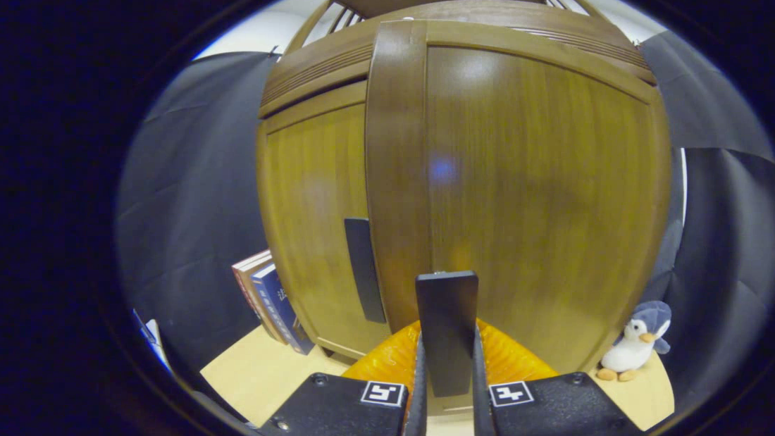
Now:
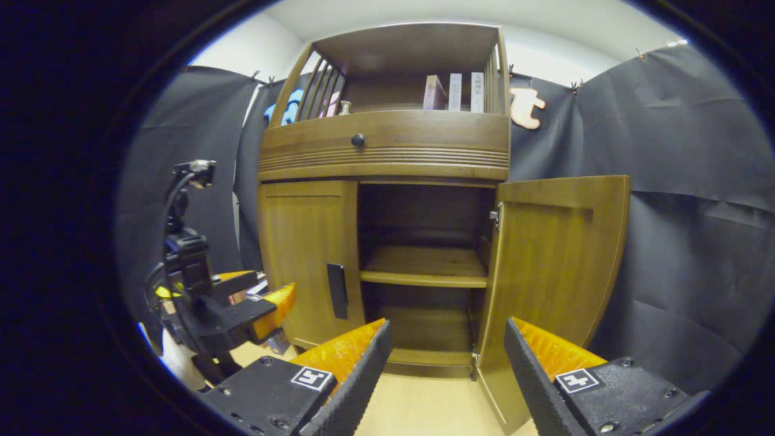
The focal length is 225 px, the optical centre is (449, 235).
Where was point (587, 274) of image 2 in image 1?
moved
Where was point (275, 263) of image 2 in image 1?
[280, 230]
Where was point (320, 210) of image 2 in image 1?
[337, 131]
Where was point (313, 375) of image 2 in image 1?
on the gripper
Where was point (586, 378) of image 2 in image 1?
on the gripper
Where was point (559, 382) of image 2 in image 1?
on the gripper
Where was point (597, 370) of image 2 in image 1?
on the gripper
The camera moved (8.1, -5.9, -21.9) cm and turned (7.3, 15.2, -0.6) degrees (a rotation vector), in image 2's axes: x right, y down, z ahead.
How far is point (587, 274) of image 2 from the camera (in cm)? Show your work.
In image 1: it moved, so can't triangulate
Depth ≈ 18.5 cm
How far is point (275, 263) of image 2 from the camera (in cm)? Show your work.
In image 1: (280, 230)
Lens distortion: too large to triangulate
Depth ≈ 43.0 cm
